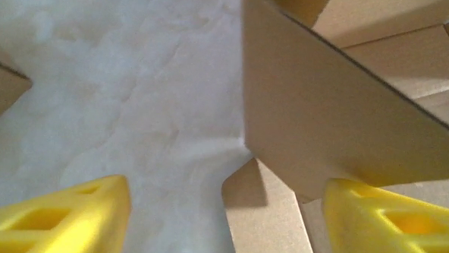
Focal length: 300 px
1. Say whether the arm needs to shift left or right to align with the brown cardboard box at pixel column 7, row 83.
Should be left.
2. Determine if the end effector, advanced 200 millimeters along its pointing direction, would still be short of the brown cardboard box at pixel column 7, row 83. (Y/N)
N
